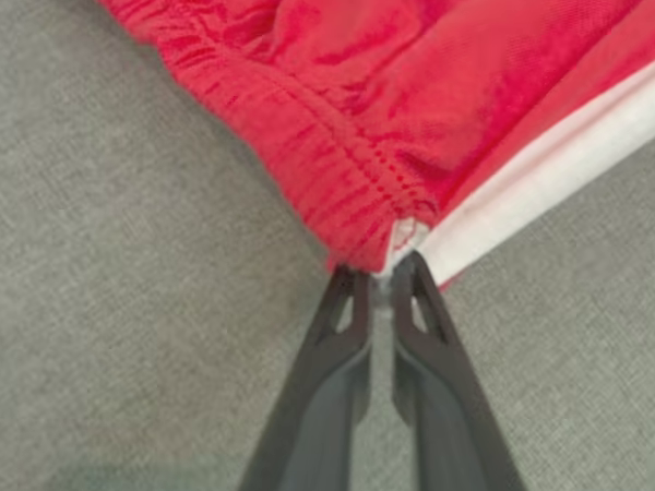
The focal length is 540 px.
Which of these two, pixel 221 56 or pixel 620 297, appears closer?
pixel 221 56

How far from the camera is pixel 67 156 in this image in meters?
0.185

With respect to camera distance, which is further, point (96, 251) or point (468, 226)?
point (96, 251)

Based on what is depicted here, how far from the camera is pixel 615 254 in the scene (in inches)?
7.76

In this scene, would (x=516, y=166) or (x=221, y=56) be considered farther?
(x=221, y=56)

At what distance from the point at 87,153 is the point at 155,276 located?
49 millimetres

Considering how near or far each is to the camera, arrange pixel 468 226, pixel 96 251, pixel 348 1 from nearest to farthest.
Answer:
pixel 468 226
pixel 348 1
pixel 96 251

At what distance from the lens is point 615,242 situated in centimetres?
19.8

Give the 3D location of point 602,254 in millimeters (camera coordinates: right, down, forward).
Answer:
(105, 3, 196)

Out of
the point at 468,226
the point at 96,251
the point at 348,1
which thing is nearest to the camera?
the point at 468,226

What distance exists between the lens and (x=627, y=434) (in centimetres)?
18.5

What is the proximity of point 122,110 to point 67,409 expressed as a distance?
0.329ft

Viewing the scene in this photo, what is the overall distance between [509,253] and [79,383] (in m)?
0.149

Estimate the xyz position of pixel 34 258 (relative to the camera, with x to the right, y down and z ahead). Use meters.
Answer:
(-0.093, 0.004, 0.176)

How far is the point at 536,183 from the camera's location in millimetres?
121

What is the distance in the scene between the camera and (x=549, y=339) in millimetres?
187

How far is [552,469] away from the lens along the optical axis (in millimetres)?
180

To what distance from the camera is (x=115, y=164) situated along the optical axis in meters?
0.186

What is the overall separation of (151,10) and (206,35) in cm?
2.0

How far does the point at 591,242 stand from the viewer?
0.197m

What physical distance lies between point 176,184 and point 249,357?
6.4cm

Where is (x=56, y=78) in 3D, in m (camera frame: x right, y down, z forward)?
(-0.095, -0.059, 0.193)

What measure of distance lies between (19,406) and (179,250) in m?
0.066
